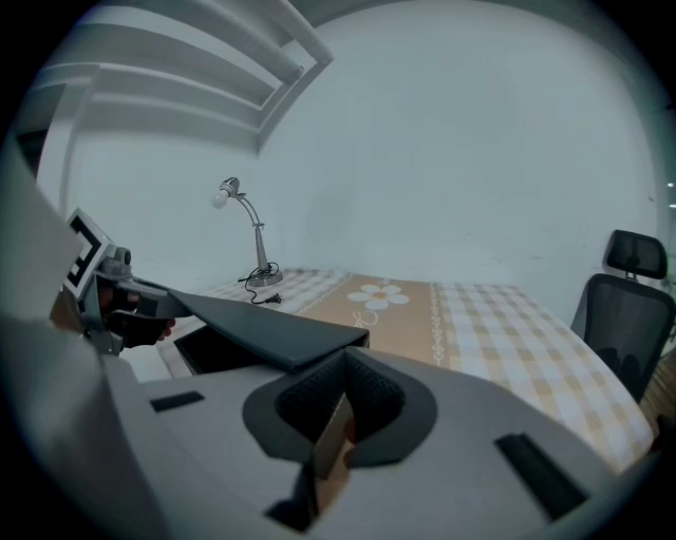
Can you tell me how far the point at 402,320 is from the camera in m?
0.33

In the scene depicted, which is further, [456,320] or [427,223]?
[427,223]

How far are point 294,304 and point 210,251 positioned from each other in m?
0.55

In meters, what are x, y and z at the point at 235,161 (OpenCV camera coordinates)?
(-0.583, -0.580, 0.667)

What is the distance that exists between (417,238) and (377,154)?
354 mm

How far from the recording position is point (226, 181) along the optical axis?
1.311 feet

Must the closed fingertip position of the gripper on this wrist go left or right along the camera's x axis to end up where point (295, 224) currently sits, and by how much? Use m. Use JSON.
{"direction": "left", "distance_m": 0.228}

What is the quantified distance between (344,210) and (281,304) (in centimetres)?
43.6

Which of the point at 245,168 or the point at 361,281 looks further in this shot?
the point at 245,168

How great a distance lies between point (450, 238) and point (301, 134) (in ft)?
2.65

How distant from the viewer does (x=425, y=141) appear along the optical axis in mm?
435

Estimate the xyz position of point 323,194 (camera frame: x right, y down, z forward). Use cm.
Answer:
(-8.2, -32.3, 65.3)

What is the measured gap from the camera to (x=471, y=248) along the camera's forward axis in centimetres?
45.8

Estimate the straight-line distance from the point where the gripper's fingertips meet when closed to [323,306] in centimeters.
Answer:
31.8

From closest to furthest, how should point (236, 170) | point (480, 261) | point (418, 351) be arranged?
point (418, 351), point (480, 261), point (236, 170)

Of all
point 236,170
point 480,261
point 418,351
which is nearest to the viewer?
point 418,351

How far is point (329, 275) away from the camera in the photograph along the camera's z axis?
2.229 feet

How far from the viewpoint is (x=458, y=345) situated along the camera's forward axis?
22.6cm

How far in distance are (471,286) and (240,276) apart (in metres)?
1.04

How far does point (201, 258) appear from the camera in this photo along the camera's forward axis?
58.6cm

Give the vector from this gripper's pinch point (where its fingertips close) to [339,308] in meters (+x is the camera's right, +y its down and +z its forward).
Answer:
(0.000, 0.051, 0.296)

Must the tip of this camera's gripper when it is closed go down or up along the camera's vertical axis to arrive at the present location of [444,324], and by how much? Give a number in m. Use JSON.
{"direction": "down", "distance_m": 0.065}

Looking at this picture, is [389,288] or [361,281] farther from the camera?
[361,281]

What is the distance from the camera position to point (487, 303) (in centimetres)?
33.8

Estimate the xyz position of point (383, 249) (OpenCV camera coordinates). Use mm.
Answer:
(160, -74, 599)

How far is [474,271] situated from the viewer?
1.534 feet

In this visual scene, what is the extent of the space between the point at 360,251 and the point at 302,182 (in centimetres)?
42.8
